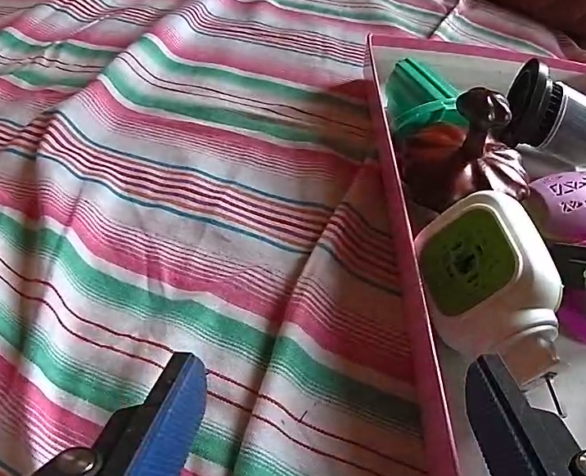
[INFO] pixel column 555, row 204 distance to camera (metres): 0.215
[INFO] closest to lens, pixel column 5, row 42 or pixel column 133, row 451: pixel column 133, row 451
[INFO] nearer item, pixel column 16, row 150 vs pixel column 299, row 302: pixel column 299, row 302
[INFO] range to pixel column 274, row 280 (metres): 0.215
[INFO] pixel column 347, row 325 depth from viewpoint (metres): 0.199
